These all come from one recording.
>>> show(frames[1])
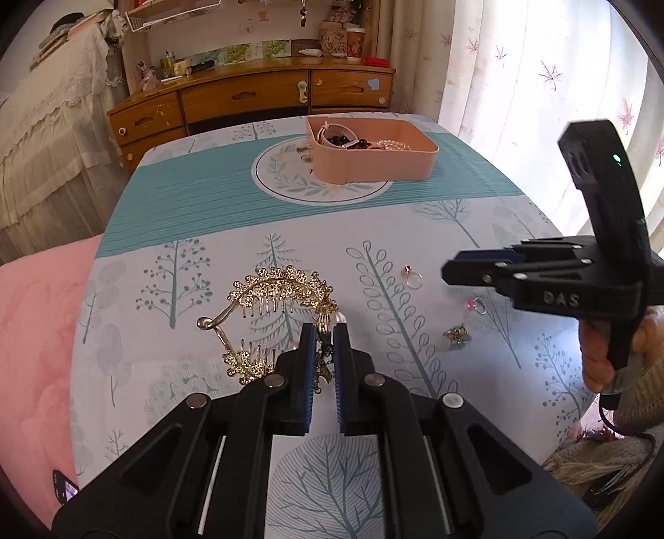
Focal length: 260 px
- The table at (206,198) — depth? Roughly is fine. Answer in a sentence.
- The depth is 289 millimeters.
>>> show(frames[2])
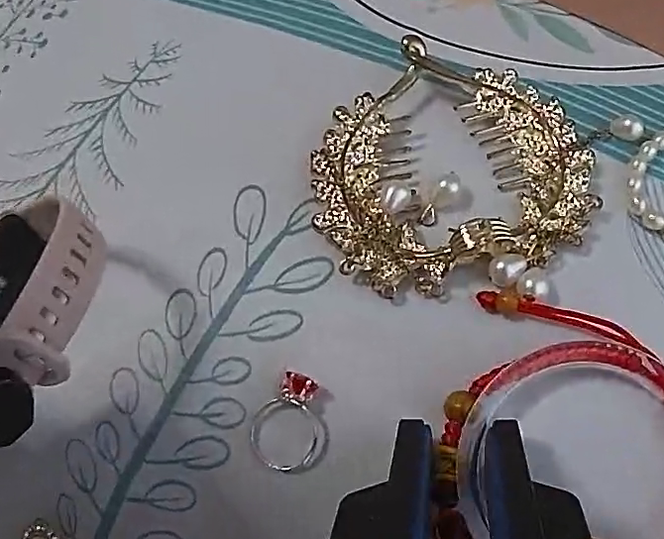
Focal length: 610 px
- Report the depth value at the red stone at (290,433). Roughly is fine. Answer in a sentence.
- It's 133 millimeters away.
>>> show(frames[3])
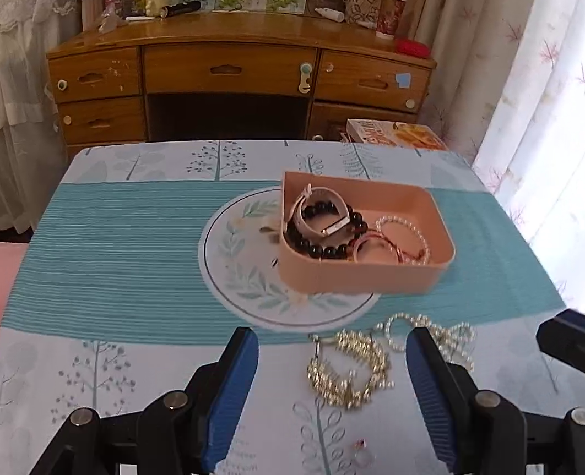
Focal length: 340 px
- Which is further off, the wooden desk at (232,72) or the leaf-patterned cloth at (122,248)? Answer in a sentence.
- The farther one is the wooden desk.
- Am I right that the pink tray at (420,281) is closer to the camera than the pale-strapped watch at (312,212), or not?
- yes
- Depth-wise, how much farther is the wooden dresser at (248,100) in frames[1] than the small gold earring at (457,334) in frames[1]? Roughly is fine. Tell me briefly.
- 603 millimeters.
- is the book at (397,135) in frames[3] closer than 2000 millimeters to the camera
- yes
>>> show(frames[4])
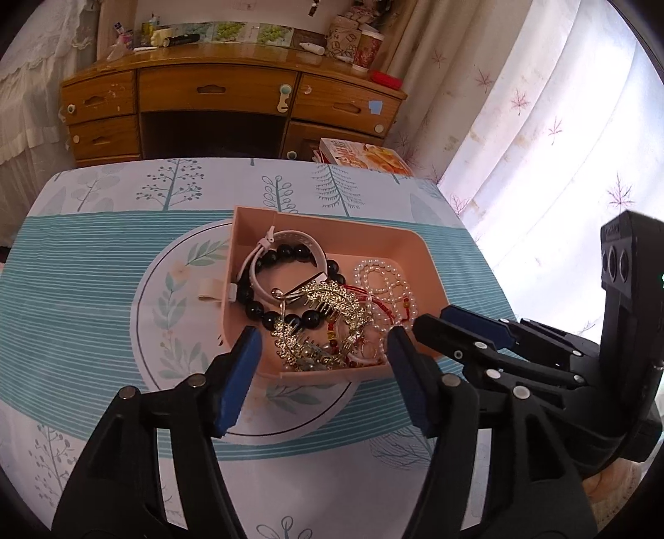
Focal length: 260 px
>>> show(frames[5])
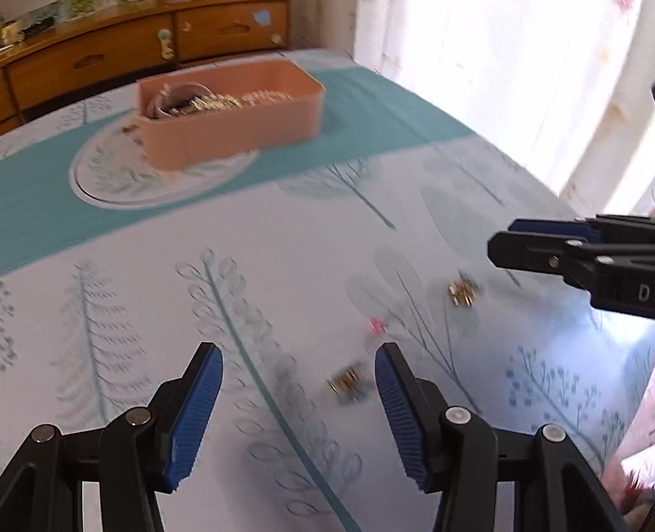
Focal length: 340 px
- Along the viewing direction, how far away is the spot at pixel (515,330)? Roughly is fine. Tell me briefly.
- About 195 millimeters.
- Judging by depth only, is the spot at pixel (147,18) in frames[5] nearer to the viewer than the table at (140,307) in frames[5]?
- no
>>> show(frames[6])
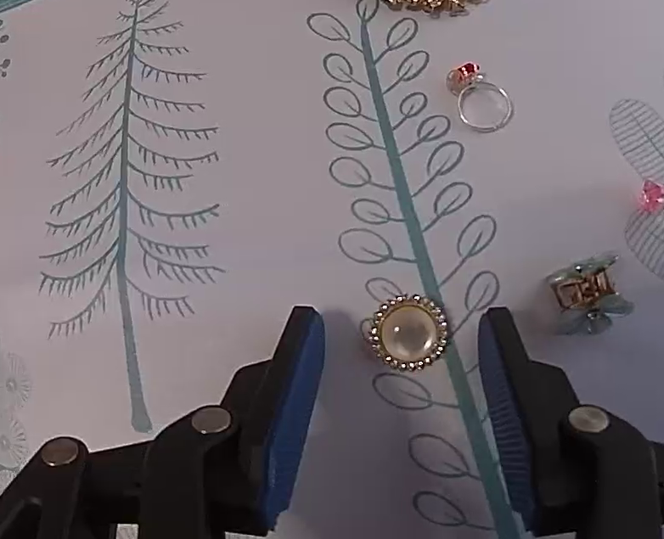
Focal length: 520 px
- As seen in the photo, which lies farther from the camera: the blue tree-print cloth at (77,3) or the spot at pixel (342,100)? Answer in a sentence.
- The blue tree-print cloth at (77,3) is further away.
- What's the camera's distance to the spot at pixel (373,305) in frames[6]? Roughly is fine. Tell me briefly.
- About 134 millimeters.
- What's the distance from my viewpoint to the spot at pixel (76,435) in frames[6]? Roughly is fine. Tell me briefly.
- 132 millimeters, roughly.
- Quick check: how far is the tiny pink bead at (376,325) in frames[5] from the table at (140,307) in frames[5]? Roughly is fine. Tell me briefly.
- Just about 137 millimeters.
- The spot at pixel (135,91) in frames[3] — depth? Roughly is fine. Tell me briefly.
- About 848 millimeters.
